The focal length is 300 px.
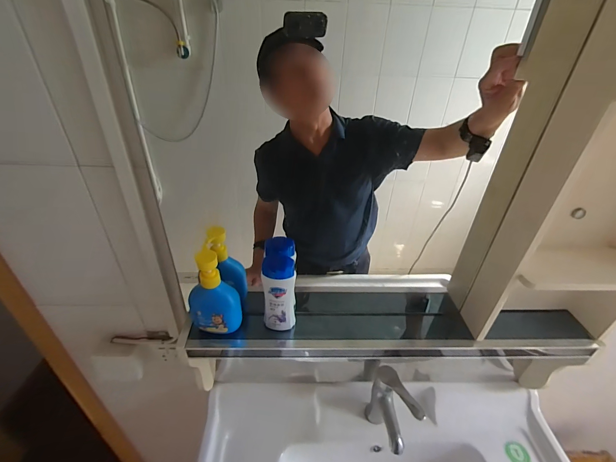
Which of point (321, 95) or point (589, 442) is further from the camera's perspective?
point (589, 442)

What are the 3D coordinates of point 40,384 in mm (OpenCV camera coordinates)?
(-1251, 718, 1422)

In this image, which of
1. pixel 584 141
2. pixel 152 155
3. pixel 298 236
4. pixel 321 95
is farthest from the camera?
pixel 152 155

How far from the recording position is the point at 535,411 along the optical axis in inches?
28.72

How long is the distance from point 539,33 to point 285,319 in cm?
58.4

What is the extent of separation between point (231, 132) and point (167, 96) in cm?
34.4

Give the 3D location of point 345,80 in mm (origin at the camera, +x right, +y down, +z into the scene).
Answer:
(192, -776, 1569)

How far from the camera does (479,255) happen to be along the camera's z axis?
552 millimetres

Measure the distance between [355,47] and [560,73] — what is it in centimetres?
131.6

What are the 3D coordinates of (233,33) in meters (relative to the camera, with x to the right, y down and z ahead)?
(-0.346, -0.917, 1.409)

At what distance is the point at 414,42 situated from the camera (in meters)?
1.483

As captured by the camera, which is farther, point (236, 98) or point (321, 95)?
point (236, 98)

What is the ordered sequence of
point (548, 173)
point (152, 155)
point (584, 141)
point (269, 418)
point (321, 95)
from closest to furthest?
point (584, 141), point (548, 173), point (269, 418), point (321, 95), point (152, 155)

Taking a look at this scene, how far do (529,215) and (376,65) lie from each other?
4.523 ft

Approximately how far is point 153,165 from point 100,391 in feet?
3.919

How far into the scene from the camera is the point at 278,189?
105.8cm

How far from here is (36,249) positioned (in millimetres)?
980

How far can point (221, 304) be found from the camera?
51.5 centimetres

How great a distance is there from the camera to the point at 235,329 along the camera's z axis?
1.802 ft

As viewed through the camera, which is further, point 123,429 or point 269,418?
point 123,429

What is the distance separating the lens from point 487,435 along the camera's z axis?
0.705 metres

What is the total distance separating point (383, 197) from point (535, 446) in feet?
4.502

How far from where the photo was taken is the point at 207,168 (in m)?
1.715
